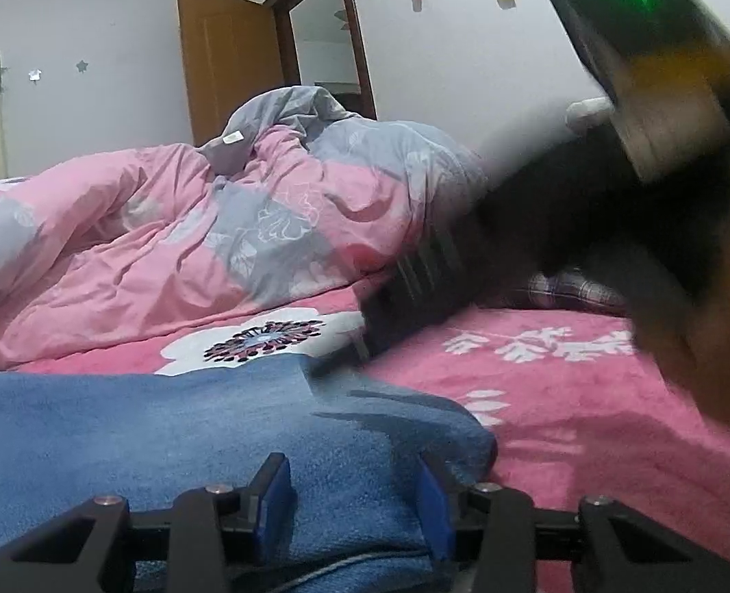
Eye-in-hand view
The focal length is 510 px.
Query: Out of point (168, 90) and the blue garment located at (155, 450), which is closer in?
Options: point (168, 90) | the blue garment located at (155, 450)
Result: the blue garment located at (155, 450)
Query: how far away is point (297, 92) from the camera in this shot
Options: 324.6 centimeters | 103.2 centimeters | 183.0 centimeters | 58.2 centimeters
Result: 103.2 centimeters
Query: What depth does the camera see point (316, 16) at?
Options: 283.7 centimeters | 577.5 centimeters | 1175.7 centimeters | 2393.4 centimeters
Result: 283.7 centimeters
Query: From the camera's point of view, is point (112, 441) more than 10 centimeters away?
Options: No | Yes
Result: Yes
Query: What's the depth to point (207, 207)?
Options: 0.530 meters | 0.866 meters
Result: 0.866 meters
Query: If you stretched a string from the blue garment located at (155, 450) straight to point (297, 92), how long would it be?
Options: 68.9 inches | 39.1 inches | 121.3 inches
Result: 39.1 inches
